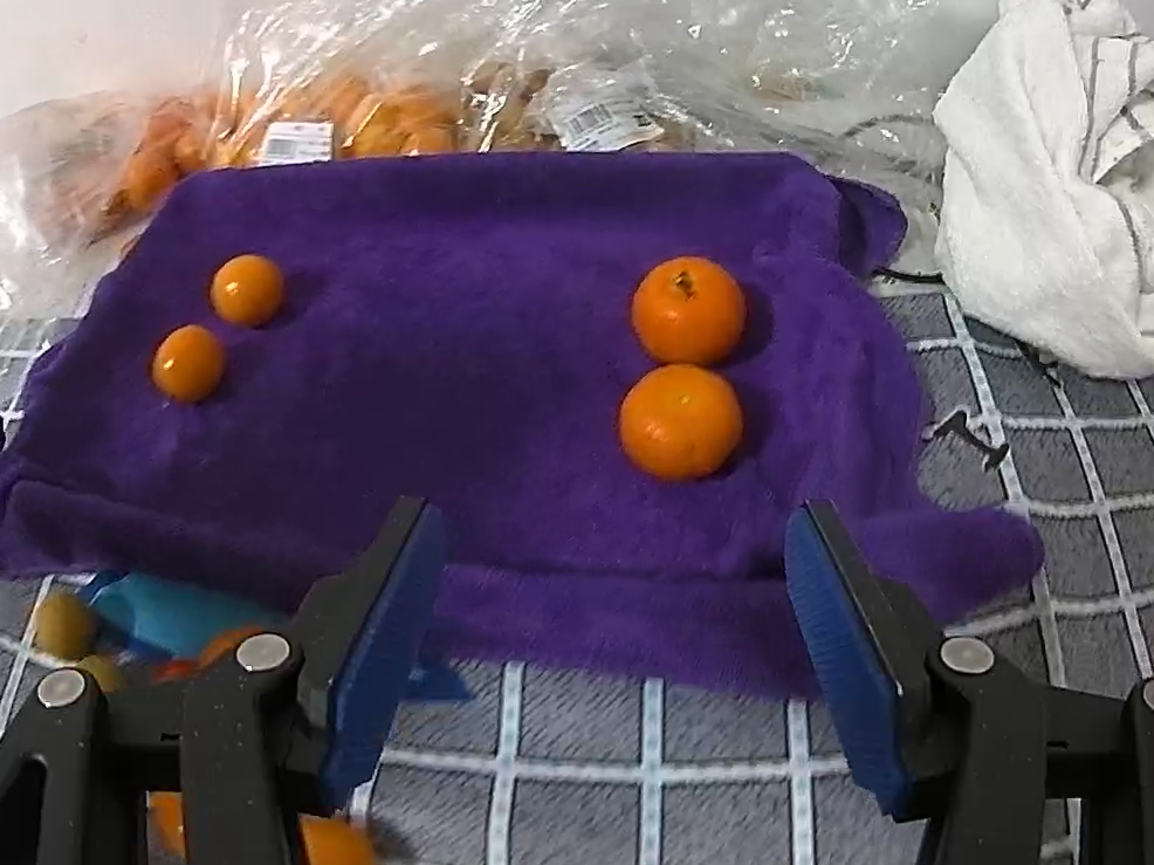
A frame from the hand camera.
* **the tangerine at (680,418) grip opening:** 0.041 metres.
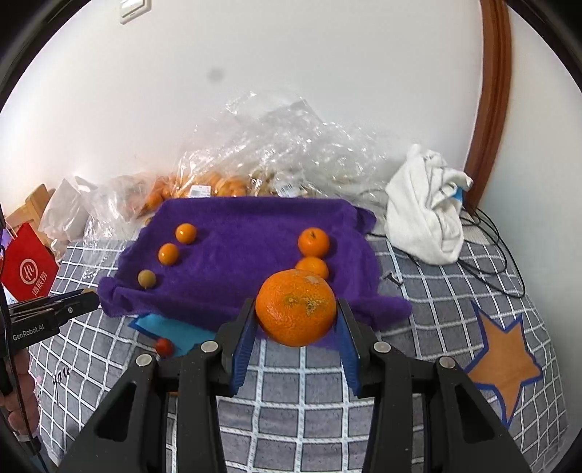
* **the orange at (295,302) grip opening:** 0.039 metres.
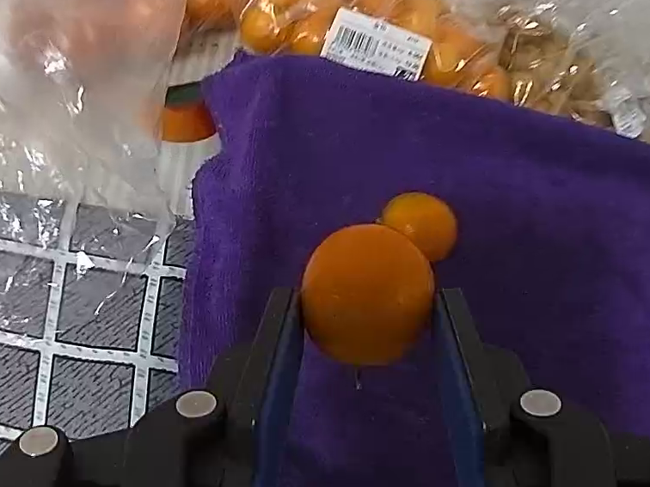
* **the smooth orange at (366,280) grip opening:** 0.030 metres.
